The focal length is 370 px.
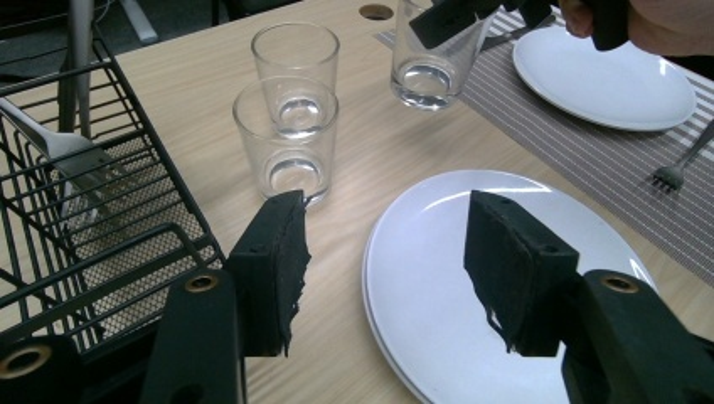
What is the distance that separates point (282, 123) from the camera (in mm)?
308

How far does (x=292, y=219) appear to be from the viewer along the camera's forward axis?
92 mm

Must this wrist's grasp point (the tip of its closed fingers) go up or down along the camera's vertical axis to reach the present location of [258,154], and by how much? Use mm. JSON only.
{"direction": "up", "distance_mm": 39}

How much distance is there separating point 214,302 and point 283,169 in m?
0.203

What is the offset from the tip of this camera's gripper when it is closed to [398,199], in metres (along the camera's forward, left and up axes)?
(0.177, -0.024, 0.008)

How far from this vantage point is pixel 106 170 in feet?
0.803

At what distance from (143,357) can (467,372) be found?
0.210 metres

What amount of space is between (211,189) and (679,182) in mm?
434

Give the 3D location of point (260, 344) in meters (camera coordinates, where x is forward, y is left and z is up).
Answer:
(0.079, 0.020, -0.031)

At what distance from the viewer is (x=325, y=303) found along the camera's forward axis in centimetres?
26.0

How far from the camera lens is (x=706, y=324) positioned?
0.870 feet

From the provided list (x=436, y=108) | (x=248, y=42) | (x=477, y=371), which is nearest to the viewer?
(x=477, y=371)

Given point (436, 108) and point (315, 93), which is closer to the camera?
point (315, 93)

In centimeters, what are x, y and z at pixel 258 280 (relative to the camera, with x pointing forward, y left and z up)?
(7.4, 2.0, -1.6)

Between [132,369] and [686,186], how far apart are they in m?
0.459

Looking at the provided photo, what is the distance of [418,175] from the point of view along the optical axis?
0.337 metres

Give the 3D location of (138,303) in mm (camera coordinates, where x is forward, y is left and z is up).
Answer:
(248, 147, -70)

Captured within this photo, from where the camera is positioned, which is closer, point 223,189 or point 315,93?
point 315,93

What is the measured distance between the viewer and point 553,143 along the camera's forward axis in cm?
37.3

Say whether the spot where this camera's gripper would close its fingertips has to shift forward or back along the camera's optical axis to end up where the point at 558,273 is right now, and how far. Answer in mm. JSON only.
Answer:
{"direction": "back", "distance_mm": 41}

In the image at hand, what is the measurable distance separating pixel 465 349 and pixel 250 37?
0.433 m

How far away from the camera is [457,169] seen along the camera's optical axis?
34.4 cm

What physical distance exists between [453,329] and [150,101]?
0.364 meters

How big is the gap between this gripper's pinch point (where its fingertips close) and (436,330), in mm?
160

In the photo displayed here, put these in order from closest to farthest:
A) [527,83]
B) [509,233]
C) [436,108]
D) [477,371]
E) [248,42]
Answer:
[509,233]
[477,371]
[436,108]
[527,83]
[248,42]

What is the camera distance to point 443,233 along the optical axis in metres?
0.291
